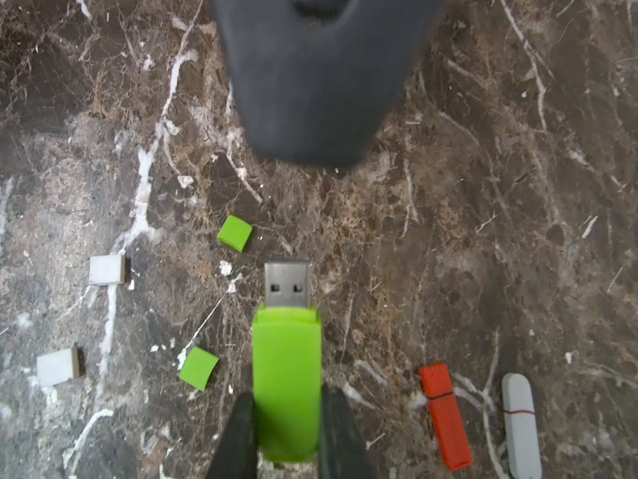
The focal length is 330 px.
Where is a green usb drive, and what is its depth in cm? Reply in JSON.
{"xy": [286, 325], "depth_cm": 8.7}
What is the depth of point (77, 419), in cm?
18.4
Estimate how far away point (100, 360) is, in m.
0.19
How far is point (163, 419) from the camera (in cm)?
19.0
